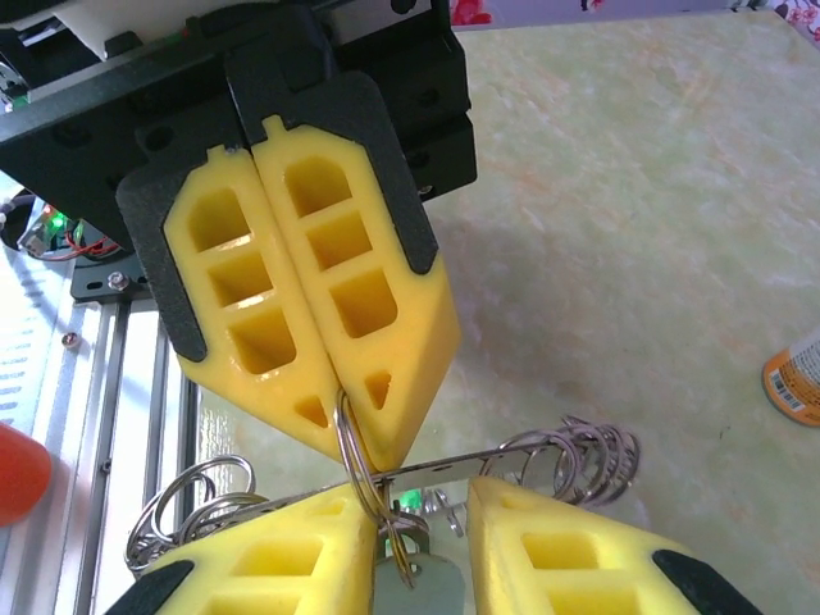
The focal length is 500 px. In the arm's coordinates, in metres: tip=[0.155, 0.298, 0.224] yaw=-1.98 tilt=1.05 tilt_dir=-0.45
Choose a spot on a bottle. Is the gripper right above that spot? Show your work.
Bottle: at (793, 382)
Spot straight below the gripper: (400, 603)
Error right in the image ≈ 0.250 m
Error up in the image ≈ 0.116 m
Image right, in the arm's axes = (cos(yaw), sin(yaw)) = (cos(-1.98), sin(-1.98)) = (-0.398, -0.917)
Image up, in the arm's axes = (-sin(yaw), cos(yaw)) = (0.917, -0.398)
Move = error right · image right + error up · image up = 0.250 · (-0.398, -0.917) + 0.116 · (0.917, -0.398) = (0.007, -0.275) m
New position = tip + move = (0.155, 0.298) + (0.007, -0.275) = (0.162, 0.023) m
Length of the move = √(0.007² + (-0.275)²) = 0.275 m
Lined up (within 0.02 m)? 0.275 ≥ 0.02, so no
